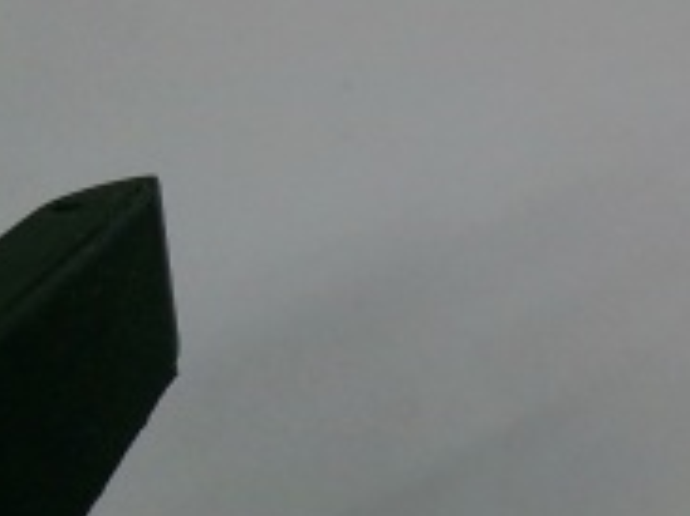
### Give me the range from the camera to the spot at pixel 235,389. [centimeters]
20.1cm.

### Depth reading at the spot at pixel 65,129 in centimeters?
24.1cm.

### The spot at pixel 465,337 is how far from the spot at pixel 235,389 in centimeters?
5.8cm.

